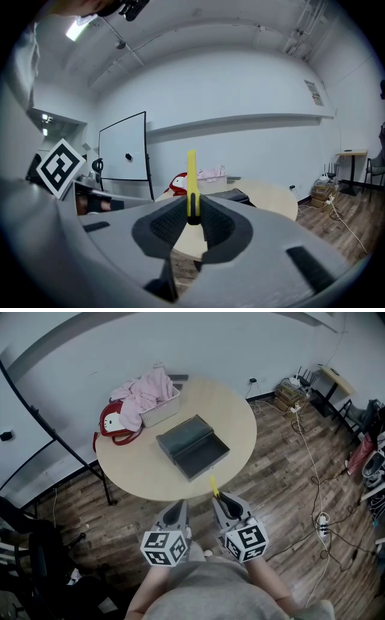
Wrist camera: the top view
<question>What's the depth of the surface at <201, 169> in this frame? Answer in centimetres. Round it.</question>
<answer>95 centimetres.</answer>
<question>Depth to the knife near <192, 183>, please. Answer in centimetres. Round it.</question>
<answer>12 centimetres.</answer>
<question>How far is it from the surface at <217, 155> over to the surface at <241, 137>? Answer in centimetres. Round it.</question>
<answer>41 centimetres.</answer>
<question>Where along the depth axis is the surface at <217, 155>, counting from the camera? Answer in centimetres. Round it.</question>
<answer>116 centimetres.</answer>
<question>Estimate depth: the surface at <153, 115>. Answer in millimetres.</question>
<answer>1215 millimetres.</answer>
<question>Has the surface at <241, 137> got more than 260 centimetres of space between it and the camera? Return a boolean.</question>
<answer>False</answer>
